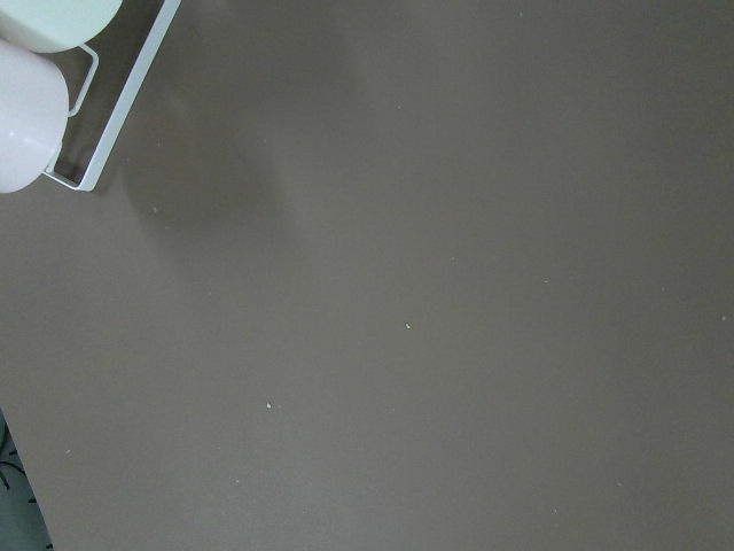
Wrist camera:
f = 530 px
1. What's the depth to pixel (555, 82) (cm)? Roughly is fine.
Pixel (555, 82) sits about 33 centimetres away.
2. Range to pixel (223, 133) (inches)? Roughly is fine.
Estimated at 14 inches.
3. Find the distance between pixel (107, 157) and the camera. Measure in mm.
Around 357 millimetres.
